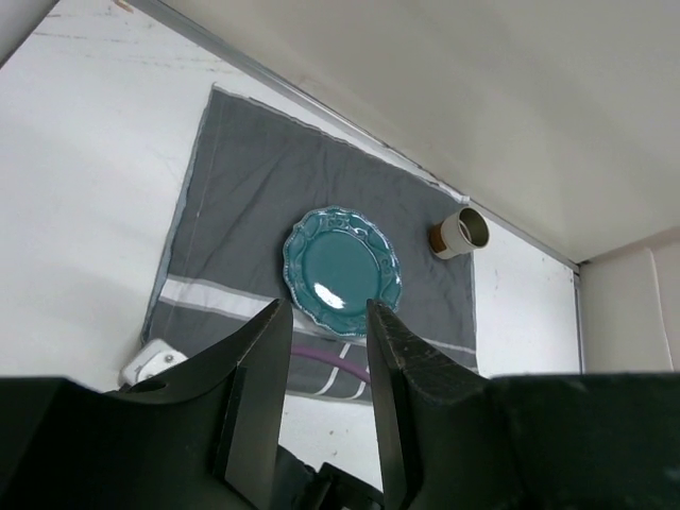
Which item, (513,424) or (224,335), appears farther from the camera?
(224,335)

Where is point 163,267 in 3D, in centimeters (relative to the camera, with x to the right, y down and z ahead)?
(-21.9, 0.8, 50.4)

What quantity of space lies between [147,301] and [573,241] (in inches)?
36.03

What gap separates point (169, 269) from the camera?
0.51m

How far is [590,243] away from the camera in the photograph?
38.08 inches

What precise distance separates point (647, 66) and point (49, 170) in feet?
2.61

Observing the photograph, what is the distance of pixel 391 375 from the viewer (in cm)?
8.1

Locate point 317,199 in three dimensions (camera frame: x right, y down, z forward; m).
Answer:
(-0.040, -0.097, 0.652)

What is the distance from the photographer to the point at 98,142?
1.682 ft

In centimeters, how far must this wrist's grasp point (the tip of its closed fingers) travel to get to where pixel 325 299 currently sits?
45.6

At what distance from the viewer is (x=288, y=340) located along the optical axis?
0.14 metres

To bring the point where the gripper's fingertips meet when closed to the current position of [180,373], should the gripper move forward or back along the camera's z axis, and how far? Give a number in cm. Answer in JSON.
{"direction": "back", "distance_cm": 6.8}

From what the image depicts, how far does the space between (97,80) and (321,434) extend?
1.798 feet

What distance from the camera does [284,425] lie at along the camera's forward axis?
522mm

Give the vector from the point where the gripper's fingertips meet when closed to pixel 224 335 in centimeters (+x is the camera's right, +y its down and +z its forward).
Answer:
(-14.1, 7.6, 36.8)

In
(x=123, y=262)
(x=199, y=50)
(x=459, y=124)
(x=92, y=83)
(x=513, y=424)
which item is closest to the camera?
(x=513, y=424)

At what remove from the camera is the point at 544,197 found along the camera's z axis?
856mm

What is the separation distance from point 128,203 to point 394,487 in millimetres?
524

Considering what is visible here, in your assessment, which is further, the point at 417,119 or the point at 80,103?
the point at 417,119

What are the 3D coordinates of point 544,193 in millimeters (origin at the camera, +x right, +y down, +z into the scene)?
(413, -137, 847)

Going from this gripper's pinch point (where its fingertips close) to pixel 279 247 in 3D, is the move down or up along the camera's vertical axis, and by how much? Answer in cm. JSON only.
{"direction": "up", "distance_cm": 3.6}

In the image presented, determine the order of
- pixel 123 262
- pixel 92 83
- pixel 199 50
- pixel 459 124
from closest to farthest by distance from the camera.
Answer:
pixel 123 262, pixel 92 83, pixel 199 50, pixel 459 124

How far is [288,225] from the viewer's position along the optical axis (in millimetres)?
613

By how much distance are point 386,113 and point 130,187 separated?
1.456ft

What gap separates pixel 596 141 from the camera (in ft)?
2.33

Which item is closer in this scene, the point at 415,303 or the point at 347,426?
the point at 347,426

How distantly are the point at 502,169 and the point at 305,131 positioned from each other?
0.39 meters
